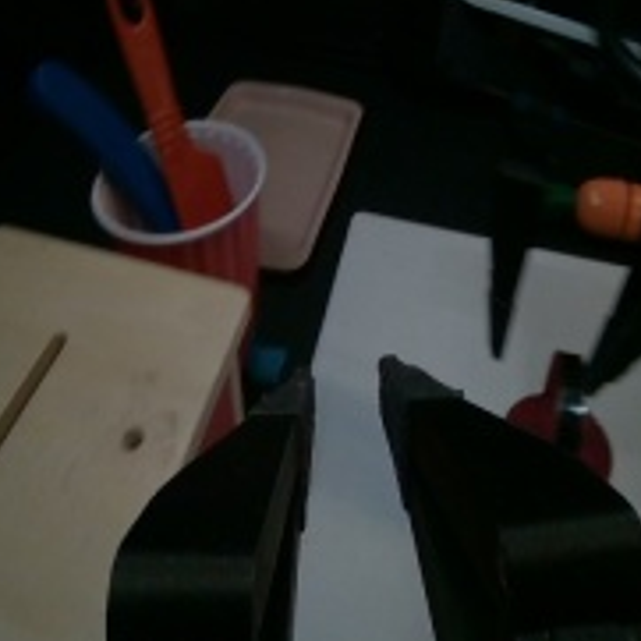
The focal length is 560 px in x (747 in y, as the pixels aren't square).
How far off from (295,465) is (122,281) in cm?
18.0

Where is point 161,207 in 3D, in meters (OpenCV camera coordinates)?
(-0.094, -0.050, 0.328)

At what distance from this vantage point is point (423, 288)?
415mm

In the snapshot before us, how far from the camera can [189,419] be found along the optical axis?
220 millimetres

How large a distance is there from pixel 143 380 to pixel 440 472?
0.164 meters

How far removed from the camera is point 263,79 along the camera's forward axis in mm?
605

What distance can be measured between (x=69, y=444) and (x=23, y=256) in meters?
0.101

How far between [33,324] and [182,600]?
0.213 meters

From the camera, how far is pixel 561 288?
0.413 meters

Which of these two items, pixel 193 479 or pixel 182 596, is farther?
pixel 193 479

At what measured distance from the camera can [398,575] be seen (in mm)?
293

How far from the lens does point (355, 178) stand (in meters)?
0.499

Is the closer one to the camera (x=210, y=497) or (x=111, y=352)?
(x=210, y=497)

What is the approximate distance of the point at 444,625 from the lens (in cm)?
10.6

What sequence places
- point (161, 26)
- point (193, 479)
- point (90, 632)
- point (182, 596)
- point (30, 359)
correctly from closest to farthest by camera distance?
1. point (182, 596)
2. point (193, 479)
3. point (90, 632)
4. point (30, 359)
5. point (161, 26)

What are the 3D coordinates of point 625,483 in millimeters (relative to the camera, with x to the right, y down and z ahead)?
(180, 72, 323)

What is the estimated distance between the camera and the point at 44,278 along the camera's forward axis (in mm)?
268

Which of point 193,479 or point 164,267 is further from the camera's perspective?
point 164,267

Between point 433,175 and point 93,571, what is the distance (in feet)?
1.300

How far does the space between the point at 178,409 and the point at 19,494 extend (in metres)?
0.061

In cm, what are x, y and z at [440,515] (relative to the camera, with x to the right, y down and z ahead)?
(2.4, 2.9, 11.1)

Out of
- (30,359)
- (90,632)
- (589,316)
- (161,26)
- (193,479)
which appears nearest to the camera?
(193,479)

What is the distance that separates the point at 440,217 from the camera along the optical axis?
18.28 inches
